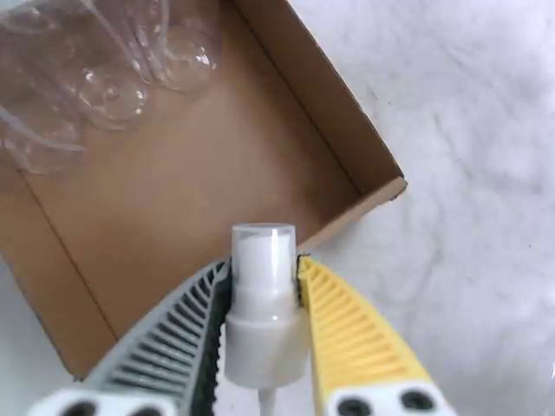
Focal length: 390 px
The camera sees the open cardboard box located at [200, 190] at a depth of 20.1 cm.
The surface at [247, 22] lies at roughly 21.1 cm from the camera.
The nearer to the camera, of the surface at [108, 307] and the surface at [452, 136], is the surface at [108, 307].
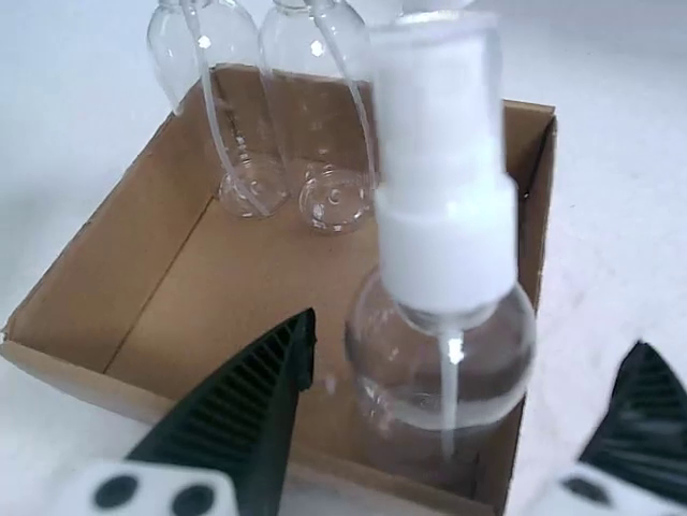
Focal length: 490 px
The camera sees the cardboard box located at [151, 270] at a depth of 21.7 cm.
The surface at [104, 101] lies at roughly 32.0 cm from the camera.
The nearer to the camera, of the surface at [330, 276] and the surface at [85, 342], is the surface at [85, 342].
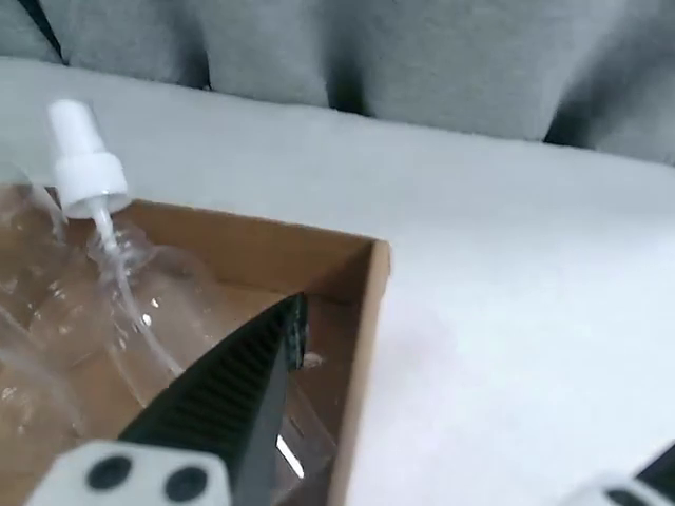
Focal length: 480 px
The camera sees the grey cloth backdrop located at [422, 63] at a depth of 25.0 cm.
The surface at [267, 317] lies at roughly 12.7 cm from the camera.
The nearer to the camera, of the surface at [173, 447] and the surface at [668, 279], is the surface at [173, 447].
